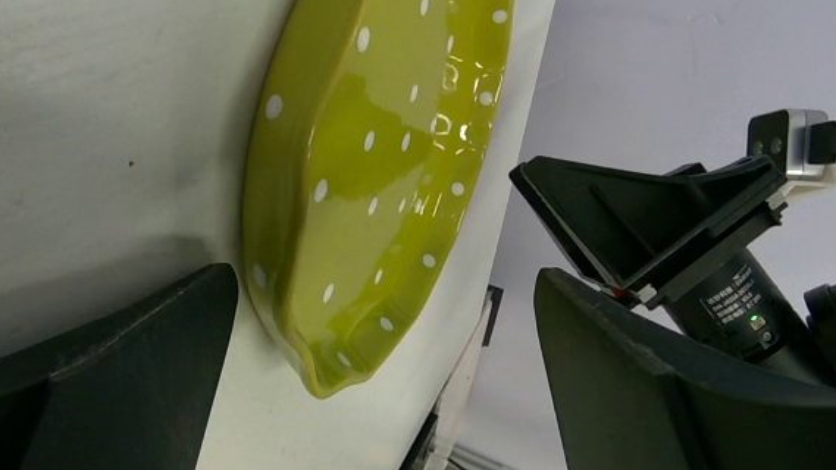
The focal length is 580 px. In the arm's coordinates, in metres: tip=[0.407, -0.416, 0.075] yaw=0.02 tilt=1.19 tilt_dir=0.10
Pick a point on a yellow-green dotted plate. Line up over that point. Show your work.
Yellow-green dotted plate: pixel (378, 99)
Where the gripper would land: (248, 232)
Offset right in the image ≈ 0.066 m
Offset up in the image ≈ 0.005 m
Image right, in the arm's axes = (cos(yaw), sin(yaw)) = (cos(0.02), sin(0.02)) = (1.000, 0.020)
Image up, in the arm's axes = (-sin(yaw), cos(yaw)) = (-0.020, 1.000)
Move = offset right · image right + offset up · image up = 0.066 · (1.000, 0.020) + 0.005 · (-0.020, 1.000) = (0.066, 0.006) m
Target = tip + move = (0.407, -0.416) + (0.066, 0.006) = (0.473, -0.410) m
Length of the move = √(0.066² + 0.006²) = 0.066 m
Lined up to begin with (within 0.02 m)? 0.066 ≥ 0.02, so no
